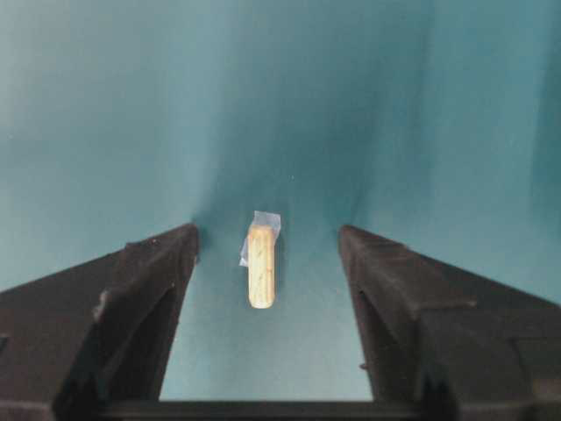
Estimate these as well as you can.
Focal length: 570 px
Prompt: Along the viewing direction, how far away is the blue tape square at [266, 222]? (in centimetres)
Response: 18.0

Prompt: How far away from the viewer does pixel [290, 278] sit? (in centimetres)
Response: 18.4

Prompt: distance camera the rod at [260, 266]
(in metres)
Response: 0.178

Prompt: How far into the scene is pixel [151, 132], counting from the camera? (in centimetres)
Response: 17.3

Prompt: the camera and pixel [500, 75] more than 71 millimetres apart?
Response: yes

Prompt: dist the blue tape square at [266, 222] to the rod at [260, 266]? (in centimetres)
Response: 1.4

